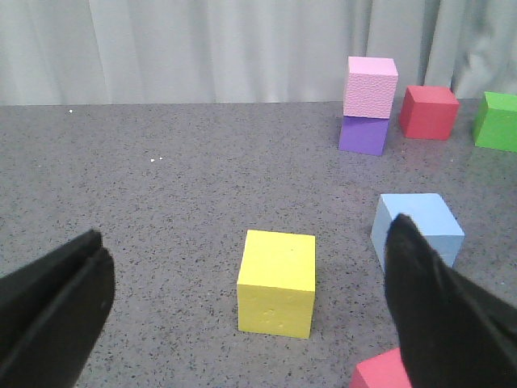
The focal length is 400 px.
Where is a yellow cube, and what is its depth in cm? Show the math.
Position in the image: (277, 274)
Edge pixels: (271, 334), (281, 232)
Size in pixels = √((281 - 271)² + (334 - 232)²) = 102 px
Real size ≈ 8.4 cm
Distance from the camera = focal length × real size / size in pixels = 400 × 8.4 / 102 = 32.9 cm
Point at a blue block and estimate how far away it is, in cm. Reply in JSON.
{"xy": [428, 209], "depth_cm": 37.6}
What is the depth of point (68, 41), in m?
0.64
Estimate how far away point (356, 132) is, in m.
0.55
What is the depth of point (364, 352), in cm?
32.4
